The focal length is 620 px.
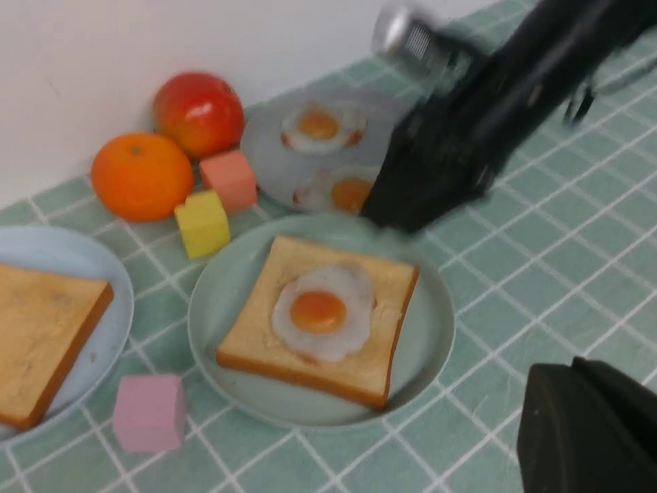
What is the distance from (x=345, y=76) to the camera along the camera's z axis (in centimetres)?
69.5

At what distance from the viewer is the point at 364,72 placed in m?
0.701

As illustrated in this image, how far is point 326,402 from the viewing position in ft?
1.317

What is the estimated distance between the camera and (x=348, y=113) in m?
0.635

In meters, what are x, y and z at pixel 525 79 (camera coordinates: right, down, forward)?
(0.108, -0.092, 0.341)

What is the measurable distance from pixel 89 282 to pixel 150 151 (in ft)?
0.379

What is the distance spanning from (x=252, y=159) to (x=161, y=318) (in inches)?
7.29

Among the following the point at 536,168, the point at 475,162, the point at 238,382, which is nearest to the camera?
the point at 475,162

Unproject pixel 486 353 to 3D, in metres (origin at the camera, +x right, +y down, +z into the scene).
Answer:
(0.112, 0.076, 0.437)

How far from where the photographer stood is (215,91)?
0.528 meters

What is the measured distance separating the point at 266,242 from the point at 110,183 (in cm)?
12.9

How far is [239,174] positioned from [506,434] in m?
0.284

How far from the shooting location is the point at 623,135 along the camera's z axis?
63.2 cm

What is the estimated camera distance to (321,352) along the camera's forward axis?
403 millimetres

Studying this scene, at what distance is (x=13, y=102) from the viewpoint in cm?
47.8

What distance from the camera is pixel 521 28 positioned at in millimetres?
355

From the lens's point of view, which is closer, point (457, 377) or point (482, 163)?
point (482, 163)

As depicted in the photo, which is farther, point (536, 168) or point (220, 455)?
point (536, 168)

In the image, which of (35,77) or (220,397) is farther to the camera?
(35,77)

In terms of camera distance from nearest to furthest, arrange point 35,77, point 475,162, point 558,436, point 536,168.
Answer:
1. point 558,436
2. point 475,162
3. point 35,77
4. point 536,168

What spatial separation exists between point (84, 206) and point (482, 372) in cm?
35.1

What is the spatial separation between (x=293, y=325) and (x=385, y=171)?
0.394 ft

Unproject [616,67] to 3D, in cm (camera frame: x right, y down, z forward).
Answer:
(33.5, -20.8, 72.5)
